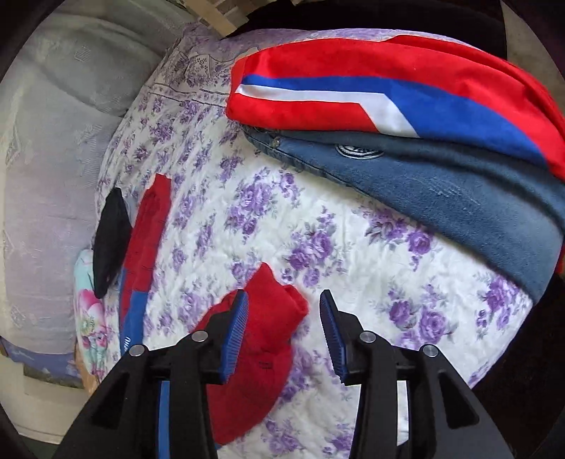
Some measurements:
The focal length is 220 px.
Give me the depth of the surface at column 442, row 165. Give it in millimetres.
Depth: 120mm.
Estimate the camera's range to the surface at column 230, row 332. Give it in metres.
That's 0.082m.
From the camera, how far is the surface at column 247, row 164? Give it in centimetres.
It's roughly 26.2cm from the lens.
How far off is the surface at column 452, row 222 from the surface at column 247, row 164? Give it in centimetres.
~23.4cm
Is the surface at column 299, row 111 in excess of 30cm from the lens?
No
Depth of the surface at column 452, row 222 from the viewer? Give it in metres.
Close to 0.111m.
